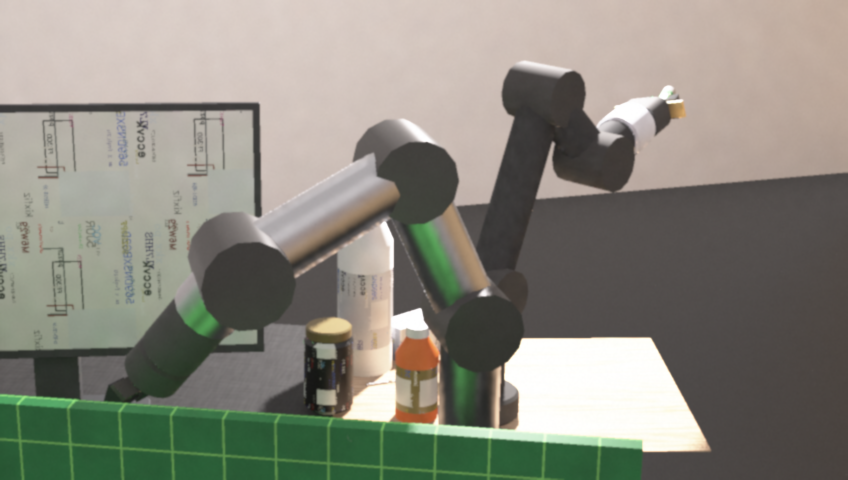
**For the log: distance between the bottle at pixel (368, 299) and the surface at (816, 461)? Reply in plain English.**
roughly 1.65 m

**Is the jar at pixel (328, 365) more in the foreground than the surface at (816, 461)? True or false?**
true

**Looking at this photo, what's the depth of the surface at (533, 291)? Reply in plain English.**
Its depth is about 4.29 m.

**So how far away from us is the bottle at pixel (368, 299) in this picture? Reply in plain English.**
Roughly 1.99 m.

